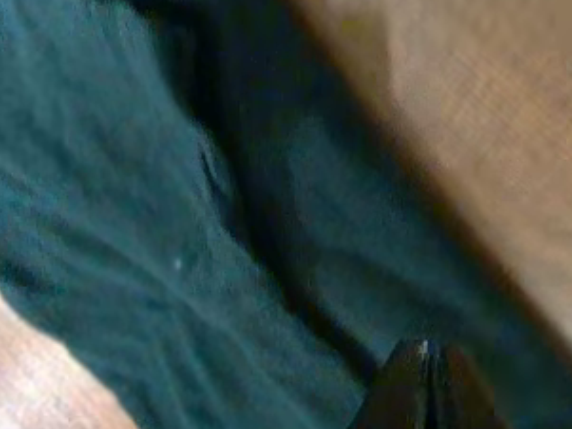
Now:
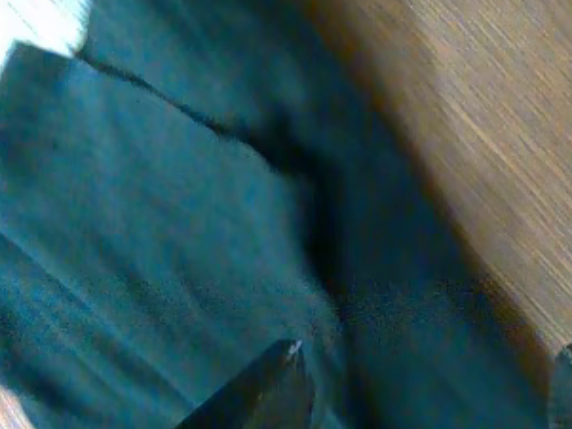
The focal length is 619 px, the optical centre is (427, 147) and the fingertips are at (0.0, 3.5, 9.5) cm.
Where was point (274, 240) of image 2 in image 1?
[164, 92]
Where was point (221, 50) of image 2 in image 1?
out of view
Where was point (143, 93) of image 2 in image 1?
out of view
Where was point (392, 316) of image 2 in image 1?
[276, 147]
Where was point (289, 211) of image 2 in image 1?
[171, 62]
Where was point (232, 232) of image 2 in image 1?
[131, 93]
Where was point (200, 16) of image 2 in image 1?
out of view
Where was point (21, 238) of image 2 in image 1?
out of view
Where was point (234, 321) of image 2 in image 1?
[148, 177]
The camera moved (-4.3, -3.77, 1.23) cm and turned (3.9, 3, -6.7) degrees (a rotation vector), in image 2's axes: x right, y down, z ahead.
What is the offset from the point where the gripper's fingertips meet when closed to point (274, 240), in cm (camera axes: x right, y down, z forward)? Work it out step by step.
Same point in image 1: (164, 92)
Lens distortion: small
Corrected for the turn = (164, 92) rotated by (-3.9, -3, 6.7) degrees = (132, 101)
Shift in x = 132 - 274 = -142 px
Pixels from centre = 132 - 427 = -295 px
Depth = (focal length * move right - pixels from centre * move ahead) / shift = (619 * (-4.3) - (-295) * 1.23) / (-142) = (-2661.7 - (-362.85)) / (-142) = -2298.85 / (-142) = 16.2 cm
Right of the camera = (x - centre x) * depth / focal length = (274 - 427) * 16.2 / 619 = -4.0 cm
Down from the camera = (y - centre y) * depth / focal length = (240 - 147) * 16.2 / 619 = 2.4 cm
Offset = (right, down, depth) - fingertips = (-4.0, 2.4, 16.2) - (0.0, 3.5, 9.5) = (-4.0, -1.1, 6.7) cm
Would the fingertips close on that exact spot? no
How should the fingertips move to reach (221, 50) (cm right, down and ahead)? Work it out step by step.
Same point in image 1: out of view, so can't triangulate
Estimated depth: about 15.3 cm
Right of the camera = (x - centre x) * depth / focal length = (221 - 427) * 15.3 / 619 = -5.1 cm
Down from the camera = (y - centre y) * depth / focal length = (50 - 147) * 15.3 / 619 = -2.4 cm
Offset = (right, down, depth) - fingertips = (-5.1, -2.4, 15.3) - (0.0, 3.5, 9.5) = (-5.1, -5.9, 5.8) cm
Would the fingertips close on that exact spot? no
